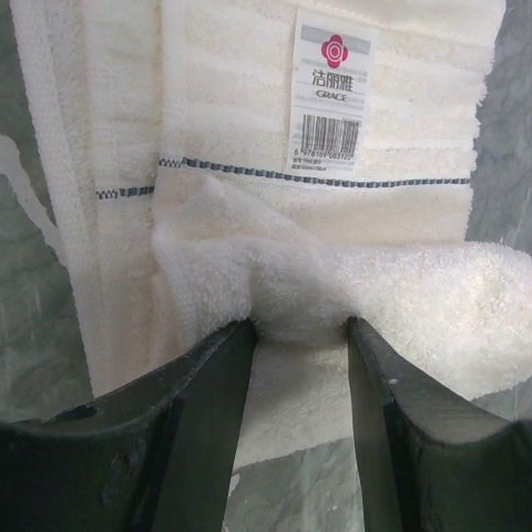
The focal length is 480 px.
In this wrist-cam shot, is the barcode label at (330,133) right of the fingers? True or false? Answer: true
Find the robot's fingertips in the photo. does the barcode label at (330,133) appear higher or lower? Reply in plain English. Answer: The barcode label at (330,133) is higher in the photo.
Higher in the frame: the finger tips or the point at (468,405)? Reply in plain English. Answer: In the frame, the finger tips appear higher than the point at (468,405).
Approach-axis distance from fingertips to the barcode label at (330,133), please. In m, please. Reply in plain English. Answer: The barcode label at (330,133) lies ahead of the gripper tips, along the gripper axis, by 0.065 m.
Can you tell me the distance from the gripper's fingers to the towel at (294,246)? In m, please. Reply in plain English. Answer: The gap from the gripper tips to the towel at (294,246) is around 0.025 m.
